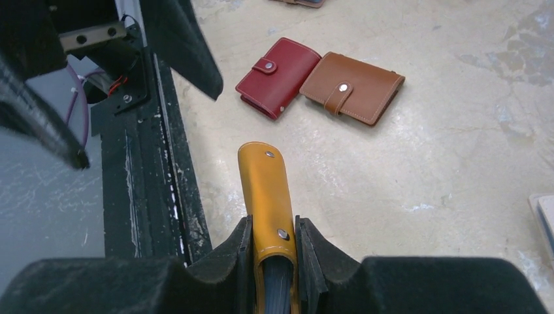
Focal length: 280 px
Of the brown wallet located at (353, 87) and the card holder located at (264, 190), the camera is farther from the brown wallet.
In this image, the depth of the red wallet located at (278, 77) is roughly 14.9 in.
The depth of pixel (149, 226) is 14.6 in.
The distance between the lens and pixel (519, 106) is 11.7 in.
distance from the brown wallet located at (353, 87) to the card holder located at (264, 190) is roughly 9.3 in
